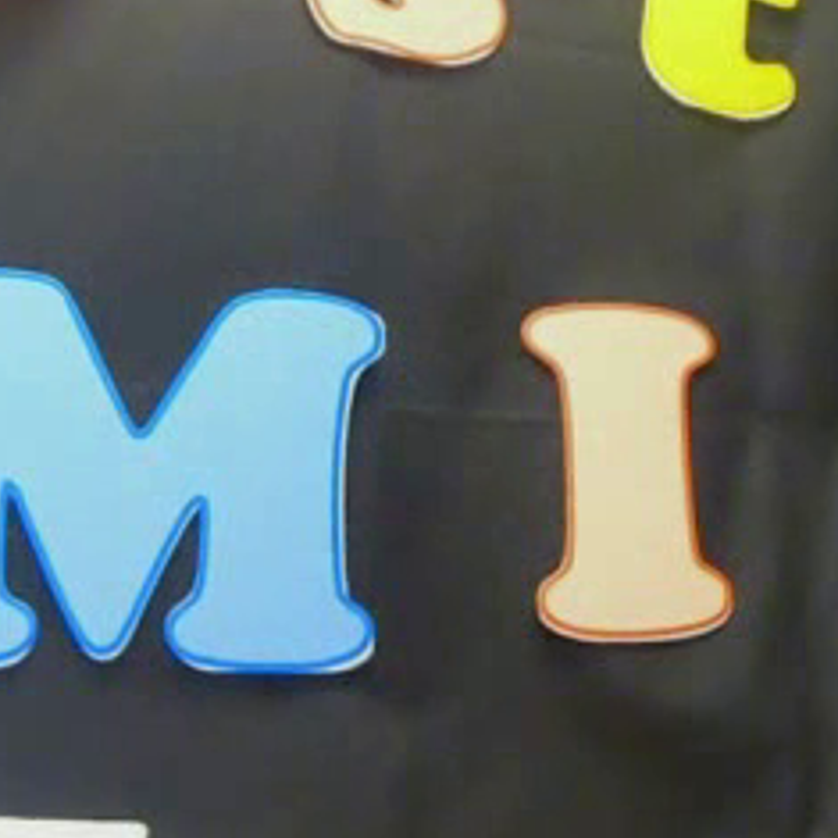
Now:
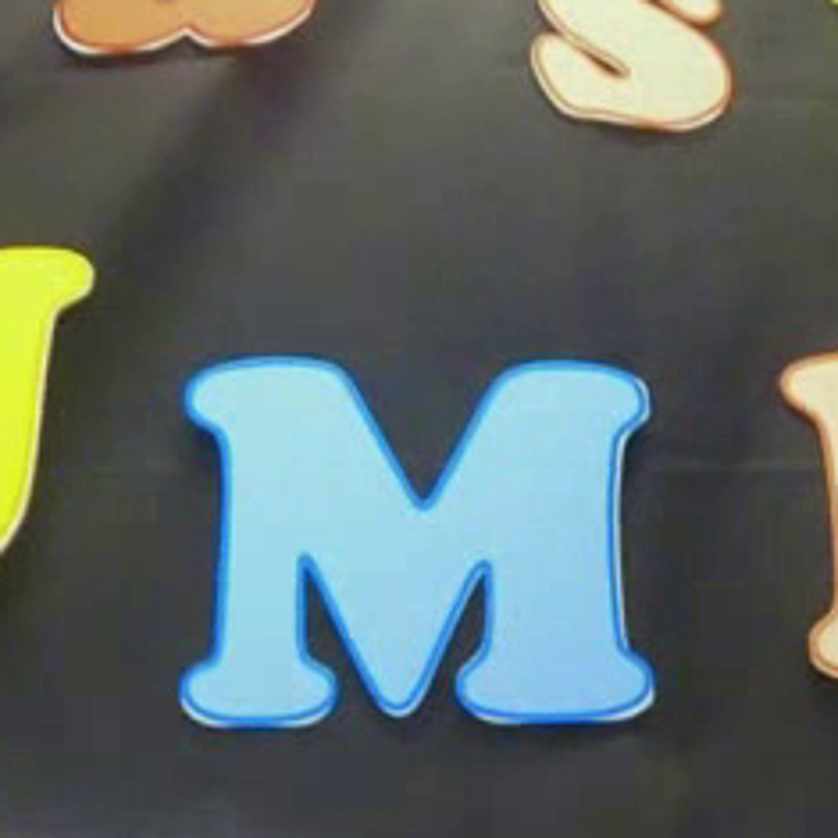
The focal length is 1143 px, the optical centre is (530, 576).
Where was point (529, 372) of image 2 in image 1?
[261, 301]
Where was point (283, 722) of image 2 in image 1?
out of view
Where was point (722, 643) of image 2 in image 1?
[445, 596]
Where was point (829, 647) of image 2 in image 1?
[557, 604]
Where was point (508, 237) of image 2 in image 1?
[254, 160]
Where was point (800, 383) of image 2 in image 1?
[543, 331]
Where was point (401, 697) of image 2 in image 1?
[105, 640]
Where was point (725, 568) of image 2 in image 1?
[451, 518]
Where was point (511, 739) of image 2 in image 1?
[221, 690]
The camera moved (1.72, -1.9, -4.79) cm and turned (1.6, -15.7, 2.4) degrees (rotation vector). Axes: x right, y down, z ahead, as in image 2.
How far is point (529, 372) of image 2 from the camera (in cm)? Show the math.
In image 1: (261, 301)
Lens distortion: too large to triangulate
Depth by eye ≈ 83.6 cm
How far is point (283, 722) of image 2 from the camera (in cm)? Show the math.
In image 1: out of view, so can't triangulate
Depth by eye ≈ 78.4 cm
